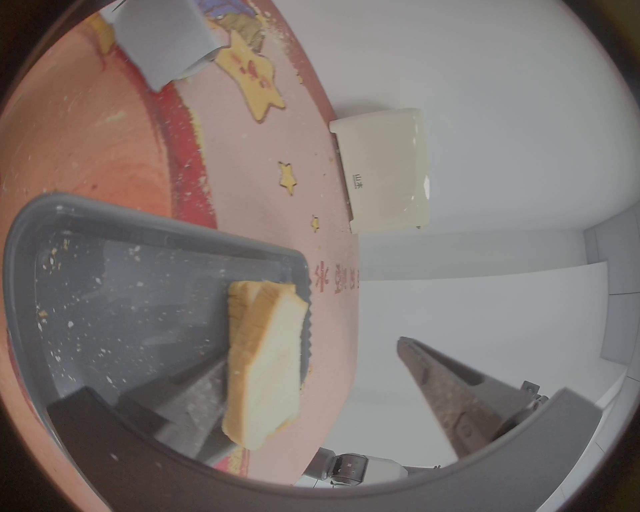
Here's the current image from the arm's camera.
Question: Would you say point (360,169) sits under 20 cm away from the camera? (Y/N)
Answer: N.

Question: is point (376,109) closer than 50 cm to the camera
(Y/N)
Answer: Y.

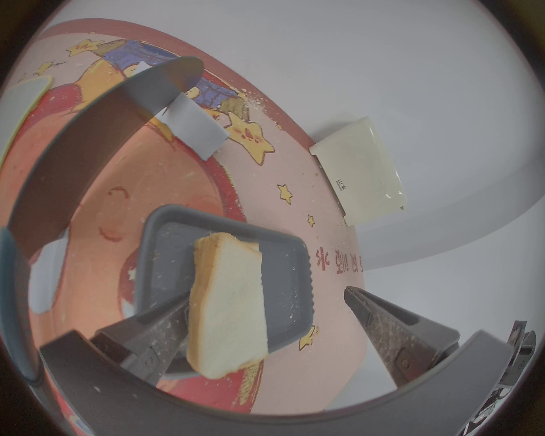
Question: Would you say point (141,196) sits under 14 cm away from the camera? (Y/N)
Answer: Y.

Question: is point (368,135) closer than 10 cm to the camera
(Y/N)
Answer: N.

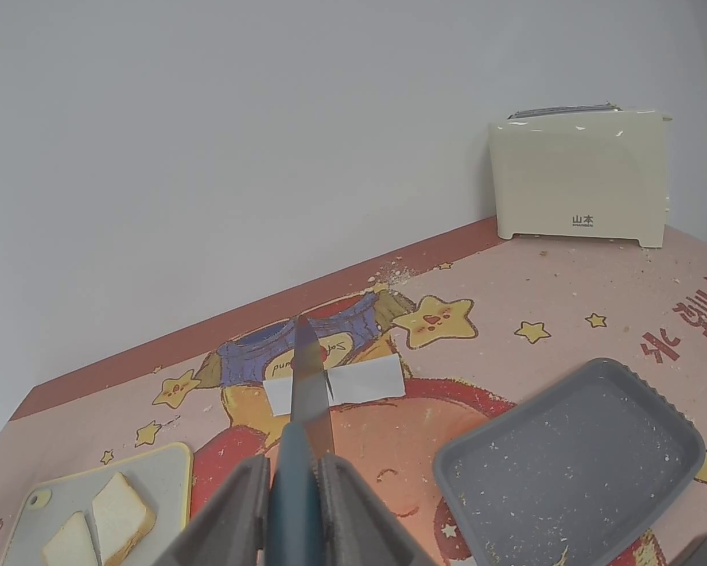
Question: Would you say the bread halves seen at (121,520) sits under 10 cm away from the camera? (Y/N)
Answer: N.

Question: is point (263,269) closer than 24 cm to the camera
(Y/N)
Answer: N.

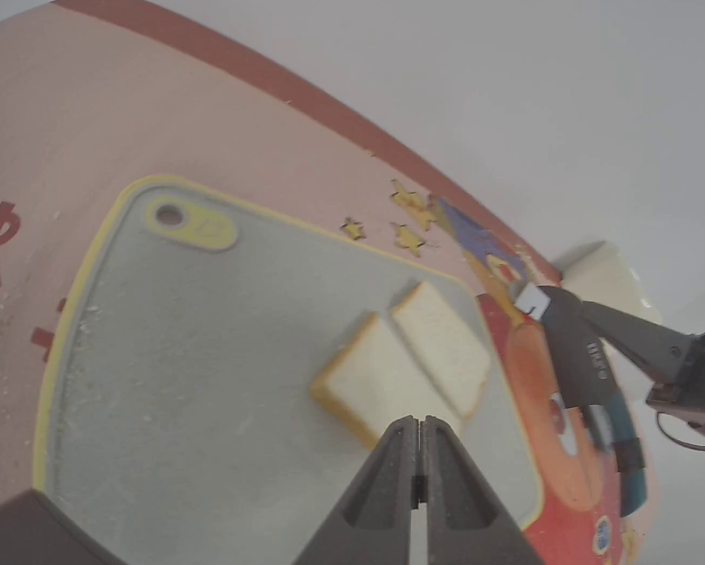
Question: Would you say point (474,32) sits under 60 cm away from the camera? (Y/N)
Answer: Y.

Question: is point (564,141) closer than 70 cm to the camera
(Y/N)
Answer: Y.

